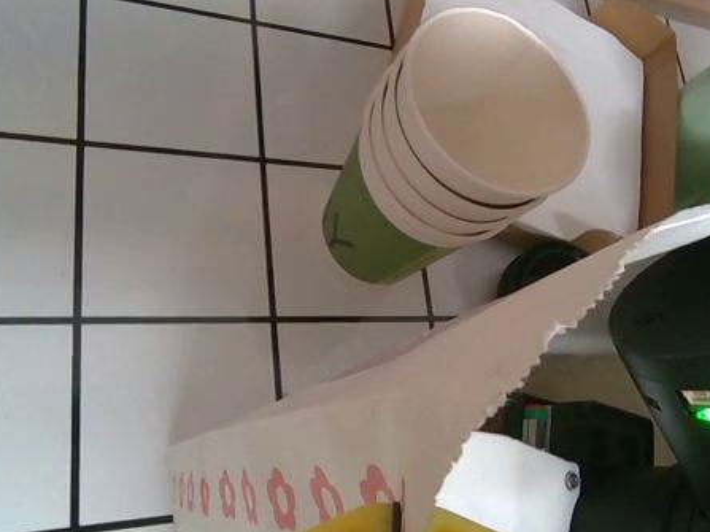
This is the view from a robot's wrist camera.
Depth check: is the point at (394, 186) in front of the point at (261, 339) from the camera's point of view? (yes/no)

Yes

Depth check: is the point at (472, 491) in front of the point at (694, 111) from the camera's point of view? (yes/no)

Yes

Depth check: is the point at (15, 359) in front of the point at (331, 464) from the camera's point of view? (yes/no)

No

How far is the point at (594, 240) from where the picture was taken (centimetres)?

The distance between the lens and the point at (594, 240) is 40.7 cm.

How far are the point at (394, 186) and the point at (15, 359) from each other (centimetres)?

The straight-line distance between the point at (394, 186) and the point at (15, 359) is 19.7 cm.

